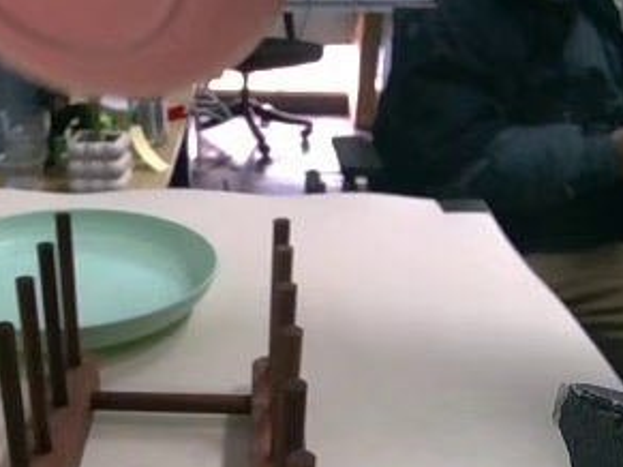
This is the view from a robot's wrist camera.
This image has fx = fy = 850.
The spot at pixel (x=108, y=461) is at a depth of thirty-six centimetres.
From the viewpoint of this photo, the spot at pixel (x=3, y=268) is fifty-four centimetres away.
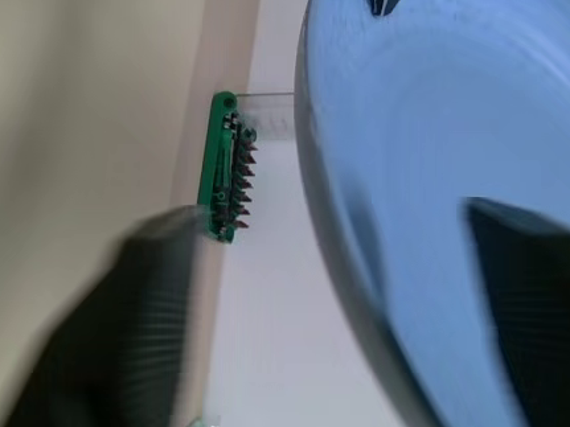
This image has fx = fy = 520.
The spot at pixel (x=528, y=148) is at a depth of eighteen centimetres.
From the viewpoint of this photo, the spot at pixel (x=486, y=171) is sixteen centimetres away.
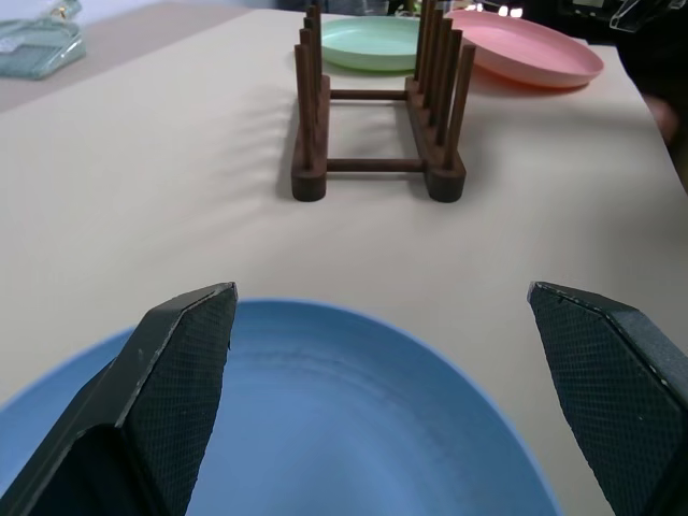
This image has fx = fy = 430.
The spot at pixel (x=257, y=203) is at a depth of twenty-nine centimetres.
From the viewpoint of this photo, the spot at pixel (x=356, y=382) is seventeen centimetres away.
